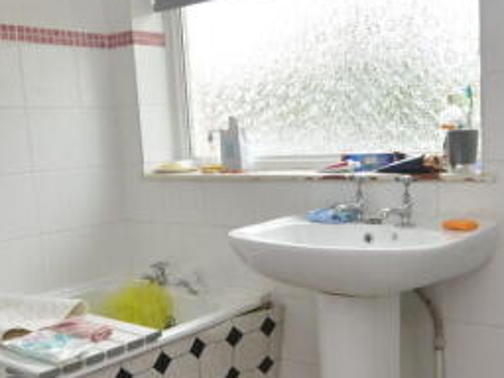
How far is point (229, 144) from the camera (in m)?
2.07
